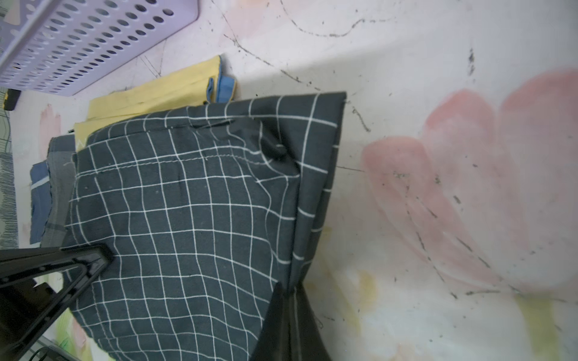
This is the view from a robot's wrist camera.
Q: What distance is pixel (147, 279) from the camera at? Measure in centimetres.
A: 17.4 cm
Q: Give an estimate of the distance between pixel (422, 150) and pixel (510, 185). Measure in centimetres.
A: 4.1 cm
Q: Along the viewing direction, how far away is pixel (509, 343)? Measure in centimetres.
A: 10.2 cm
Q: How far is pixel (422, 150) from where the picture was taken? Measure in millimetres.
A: 118 mm
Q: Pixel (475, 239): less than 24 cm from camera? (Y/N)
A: Y
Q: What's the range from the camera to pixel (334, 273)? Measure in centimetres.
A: 14.0 cm
